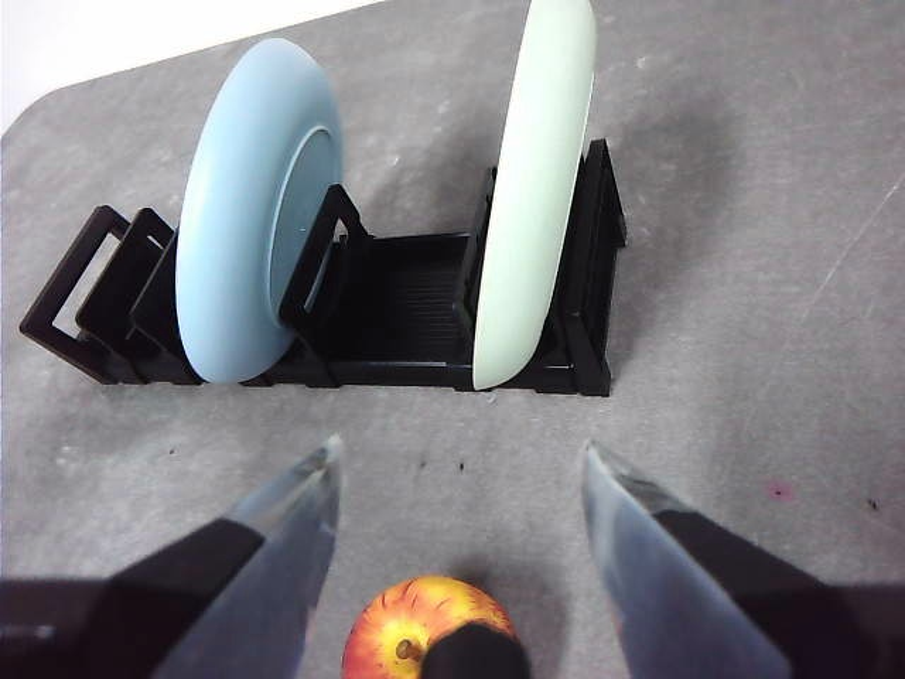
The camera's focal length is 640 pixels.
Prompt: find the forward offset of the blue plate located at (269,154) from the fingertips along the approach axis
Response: Something like 20 centimeters.

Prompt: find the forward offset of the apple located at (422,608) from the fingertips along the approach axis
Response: Something like 9 centimeters.

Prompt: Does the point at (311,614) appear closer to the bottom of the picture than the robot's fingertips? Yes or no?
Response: Yes.

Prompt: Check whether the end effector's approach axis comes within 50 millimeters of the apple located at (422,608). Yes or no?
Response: no

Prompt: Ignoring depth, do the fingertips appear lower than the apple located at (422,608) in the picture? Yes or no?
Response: No.

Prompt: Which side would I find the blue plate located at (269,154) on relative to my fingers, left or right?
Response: I'd say left.

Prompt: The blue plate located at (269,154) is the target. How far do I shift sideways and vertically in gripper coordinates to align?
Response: It's 9 centimeters left and 4 centimeters up.

